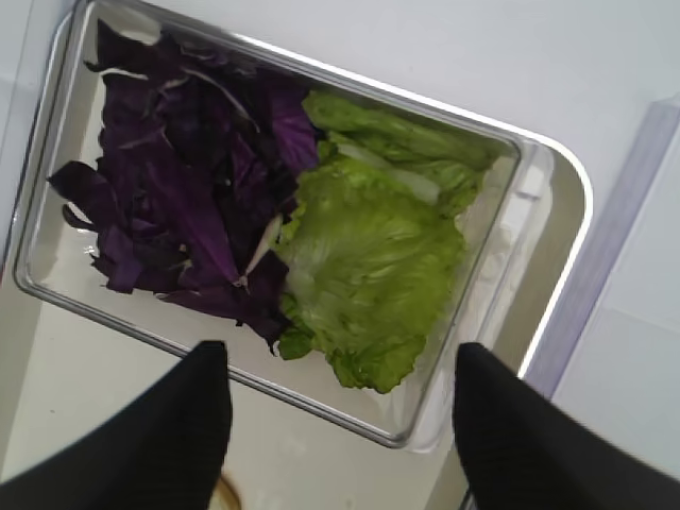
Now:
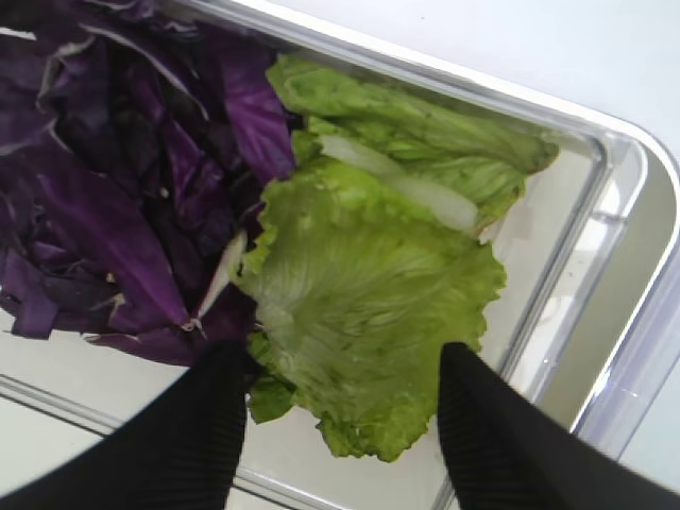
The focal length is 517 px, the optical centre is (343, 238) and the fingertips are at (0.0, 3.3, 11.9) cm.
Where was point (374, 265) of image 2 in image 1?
[373, 233]
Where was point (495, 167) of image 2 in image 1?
[457, 166]
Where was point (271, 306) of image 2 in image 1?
[298, 271]
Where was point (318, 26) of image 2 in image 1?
[338, 71]
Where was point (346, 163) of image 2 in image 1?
[355, 159]
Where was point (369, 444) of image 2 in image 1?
[368, 378]
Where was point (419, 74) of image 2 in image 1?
[403, 101]
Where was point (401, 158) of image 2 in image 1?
[392, 160]
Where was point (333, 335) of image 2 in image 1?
[342, 286]
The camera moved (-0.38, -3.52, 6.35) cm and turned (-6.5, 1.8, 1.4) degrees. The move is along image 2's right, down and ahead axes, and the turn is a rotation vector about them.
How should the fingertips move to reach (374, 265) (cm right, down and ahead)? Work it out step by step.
Match in image 1: (373, 233)
Lens distortion: small
Corrected for the turn = (373, 233) rotated by (6.5, -1.8, -1.4) degrees = (356, 174)
Parallax in y = 174 - 265 = -91 px
Pixels from centre = 174 - 238 = -64 px
Depth = (focal length * move down - pixels from centre * move ahead) / parallax = (517 * (-3.52) - (-64) * 6.35) / (-91) = (-1819.84 - (-406.4)) / (-91) = -1413.44 / (-91) = 15.5 cm
Right of the camera = (x - centre x) * depth / focal length = (374 - 343) * 15.5 / 517 = 0.9 cm
Down from the camera = (y - centre y) * depth / focal length = (265 - 238) * 15.5 / 517 = 0.8 cm
Offset = (right, down, depth) - fingertips = (0.9, 0.8, 15.5) - (0.0, 3.3, 11.9) = (0.9, -2.5, 3.6) cm
Would closing now pinch that exact spot? no
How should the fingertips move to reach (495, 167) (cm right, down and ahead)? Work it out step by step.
Match in image 1: (457, 166)
Lens distortion: small
Corrected for the turn = (457, 166) rotated by (6.5, -1.8, -1.4) degrees = (440, 103)
Parallax in y = 103 - 167 = -64 px
Pixels from centre = 103 - 238 = -135 px
Depth = (focal length * move down - pixels from centre * move ahead) / parallax = (517 * (-3.52) - (-135) * 6.35) / (-64) = (-1819.84 - (-857.25)) / (-64) = -962.59 / (-64) = 15.0 cm
Right of the camera = (x - centre x) * depth / focal length = (495 - 343) * 15.0 / 517 = 4.4 cm
Down from the camera = (y - centre y) * depth / focal length = (167 - 238) * 15.0 / 517 = -2.1 cm
Offset = (right, down, depth) - fingertips = (4.4, -2.1, 15.0) - (0.0, 3.3, 11.9) = (4.4, -5.4, 3.1) cm
Would closing now pinch that exact spot? no
